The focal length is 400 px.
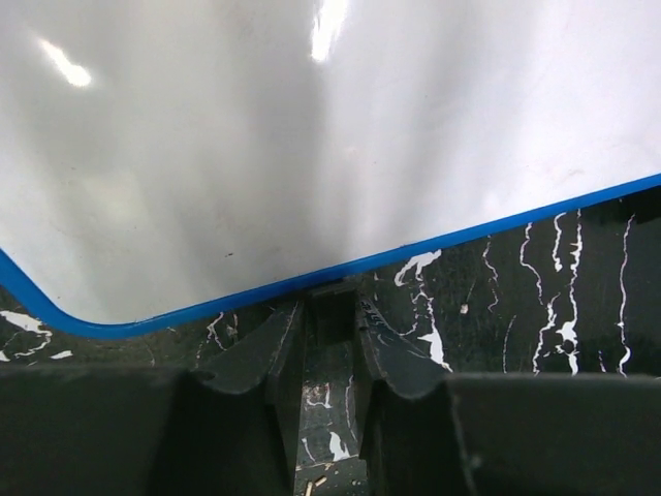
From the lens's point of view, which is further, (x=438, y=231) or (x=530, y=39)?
(x=438, y=231)

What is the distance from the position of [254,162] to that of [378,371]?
6.7 centimetres

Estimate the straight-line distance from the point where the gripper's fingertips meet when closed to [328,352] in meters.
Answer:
0.022

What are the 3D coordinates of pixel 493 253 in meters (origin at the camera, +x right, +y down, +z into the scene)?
(0.067, 0.001, 0.167)

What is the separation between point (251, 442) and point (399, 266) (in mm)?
110

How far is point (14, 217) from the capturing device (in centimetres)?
10.8

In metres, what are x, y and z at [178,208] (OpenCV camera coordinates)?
(-0.044, -0.013, 0.116)

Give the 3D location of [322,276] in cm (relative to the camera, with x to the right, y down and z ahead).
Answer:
(-0.3, 0.9, 14.2)

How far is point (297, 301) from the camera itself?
13.5 cm

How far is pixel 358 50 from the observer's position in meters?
0.104

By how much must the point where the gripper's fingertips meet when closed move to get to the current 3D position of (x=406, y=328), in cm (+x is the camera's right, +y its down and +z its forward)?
(3.2, 1.2, 1.4)

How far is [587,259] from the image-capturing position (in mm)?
178

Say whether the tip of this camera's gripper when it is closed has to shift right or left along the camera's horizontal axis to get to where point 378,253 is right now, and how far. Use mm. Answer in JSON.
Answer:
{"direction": "right", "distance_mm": 18}

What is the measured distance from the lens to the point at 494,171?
0.130 m

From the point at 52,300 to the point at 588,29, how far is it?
0.180 meters

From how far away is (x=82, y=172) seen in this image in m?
0.105

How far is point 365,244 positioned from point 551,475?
0.362 feet

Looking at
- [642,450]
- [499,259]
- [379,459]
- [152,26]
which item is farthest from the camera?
[499,259]

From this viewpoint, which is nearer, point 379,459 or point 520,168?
point 379,459

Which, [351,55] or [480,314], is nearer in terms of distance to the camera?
[351,55]

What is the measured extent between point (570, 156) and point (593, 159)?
0.034 ft

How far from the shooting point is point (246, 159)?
0.370 ft

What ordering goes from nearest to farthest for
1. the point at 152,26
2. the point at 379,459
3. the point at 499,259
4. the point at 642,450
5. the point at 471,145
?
the point at 642,450 < the point at 379,459 < the point at 152,26 < the point at 471,145 < the point at 499,259

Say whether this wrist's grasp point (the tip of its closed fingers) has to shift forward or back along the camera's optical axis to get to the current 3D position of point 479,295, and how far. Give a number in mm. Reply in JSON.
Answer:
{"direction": "forward", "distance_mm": 19}

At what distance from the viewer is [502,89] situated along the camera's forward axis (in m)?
0.117

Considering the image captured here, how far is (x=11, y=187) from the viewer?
10.3cm

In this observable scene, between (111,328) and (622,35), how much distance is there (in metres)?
0.186
